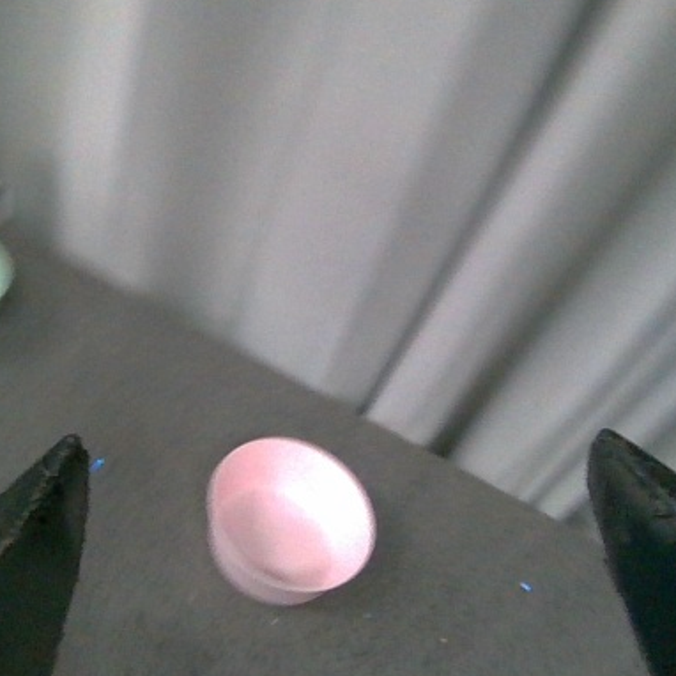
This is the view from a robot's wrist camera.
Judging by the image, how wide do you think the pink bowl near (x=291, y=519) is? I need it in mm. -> Just about 118 millimetres.
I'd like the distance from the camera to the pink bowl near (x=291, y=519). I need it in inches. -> Around 20.7 inches.
